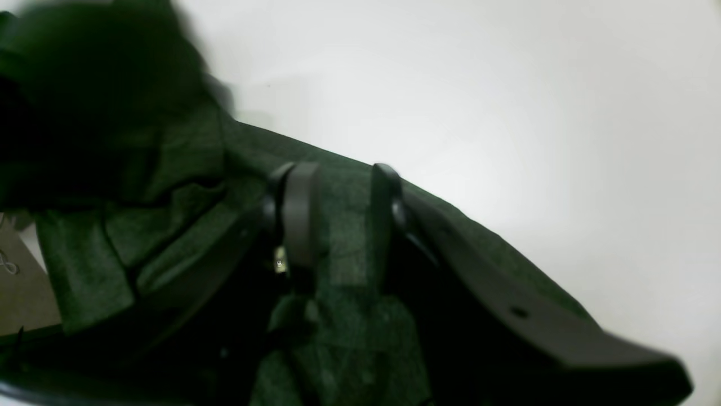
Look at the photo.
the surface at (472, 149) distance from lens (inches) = 7.6
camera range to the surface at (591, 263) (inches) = 6.9
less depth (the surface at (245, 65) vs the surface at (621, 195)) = surface at (621, 195)
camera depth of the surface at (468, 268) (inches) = 2.7
